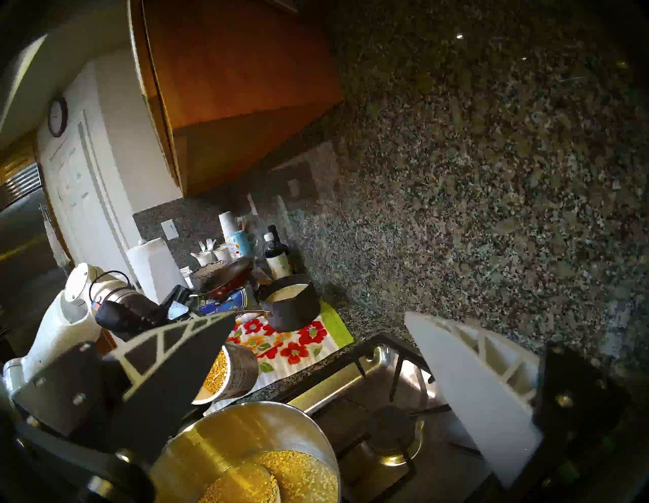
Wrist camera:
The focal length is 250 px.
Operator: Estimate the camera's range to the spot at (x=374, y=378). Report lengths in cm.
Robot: I'd estimate 41.5 cm.
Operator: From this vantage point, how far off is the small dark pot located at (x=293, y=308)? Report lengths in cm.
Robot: Around 58.6 cm.
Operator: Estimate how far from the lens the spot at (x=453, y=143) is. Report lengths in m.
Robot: Maybe 0.278 m.
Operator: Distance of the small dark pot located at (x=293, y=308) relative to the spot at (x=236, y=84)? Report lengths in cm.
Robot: Close to 46.3 cm.
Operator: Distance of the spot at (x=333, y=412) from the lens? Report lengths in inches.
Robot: 13.8 in from the camera.
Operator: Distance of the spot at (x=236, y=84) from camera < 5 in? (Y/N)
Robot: N
